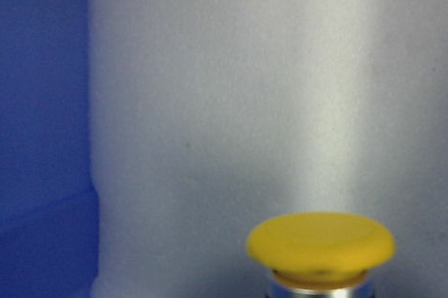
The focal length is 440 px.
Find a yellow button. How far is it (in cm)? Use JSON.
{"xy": [312, 248], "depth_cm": 12.6}
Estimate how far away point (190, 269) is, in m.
0.175
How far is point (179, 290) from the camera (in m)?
0.177
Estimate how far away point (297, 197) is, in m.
0.168
